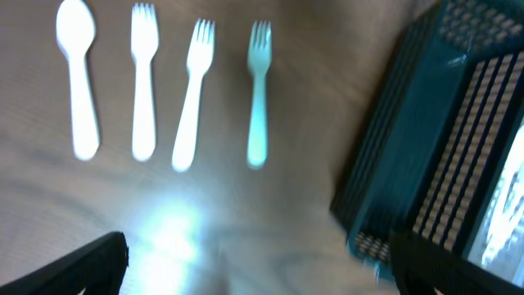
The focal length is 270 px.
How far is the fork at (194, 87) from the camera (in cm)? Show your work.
Physical size ≈ 17.4 cm
Opposite edges: (181, 171), (206, 21)
Size in the image = sqrt((206 - 181)^2 + (171 - 21)^2) = 152 px
Depth = focal length * physical size / size in the image = 270 * 17.4 / 152 = 30.9 cm
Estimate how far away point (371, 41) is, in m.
0.332
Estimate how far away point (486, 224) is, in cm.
36.7
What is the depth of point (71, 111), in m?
0.286
